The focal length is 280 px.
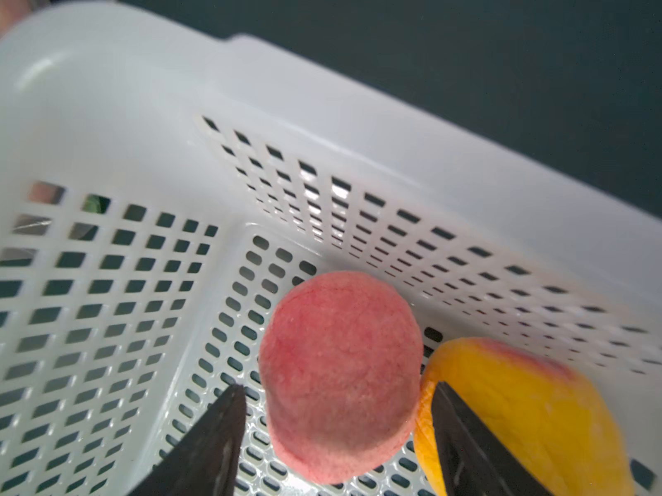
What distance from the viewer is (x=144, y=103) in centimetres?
8.2

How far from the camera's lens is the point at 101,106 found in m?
0.082

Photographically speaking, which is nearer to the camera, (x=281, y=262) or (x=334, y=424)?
(x=334, y=424)

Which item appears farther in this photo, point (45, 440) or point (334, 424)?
point (45, 440)

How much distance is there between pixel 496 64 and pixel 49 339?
0.825 feet

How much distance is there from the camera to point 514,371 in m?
0.097

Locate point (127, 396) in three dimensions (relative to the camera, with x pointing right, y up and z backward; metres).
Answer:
(-0.109, -0.074, -0.151)

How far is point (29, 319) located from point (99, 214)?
40 mm

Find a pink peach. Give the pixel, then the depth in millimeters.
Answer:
(340, 377), 89 millimeters

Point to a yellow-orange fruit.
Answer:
(529, 408)

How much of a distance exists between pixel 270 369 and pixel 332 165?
0.219ft

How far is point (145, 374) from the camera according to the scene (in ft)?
0.508

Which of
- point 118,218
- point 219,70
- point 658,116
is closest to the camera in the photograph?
point 219,70

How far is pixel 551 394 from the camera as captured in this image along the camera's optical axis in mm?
91

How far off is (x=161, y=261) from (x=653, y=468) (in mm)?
211

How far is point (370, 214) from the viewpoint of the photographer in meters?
0.085

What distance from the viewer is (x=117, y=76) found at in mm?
75

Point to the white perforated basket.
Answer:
(99, 107)

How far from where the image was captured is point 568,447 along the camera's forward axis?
0.277 ft

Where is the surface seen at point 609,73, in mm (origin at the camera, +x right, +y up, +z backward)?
(161, 94, -157)
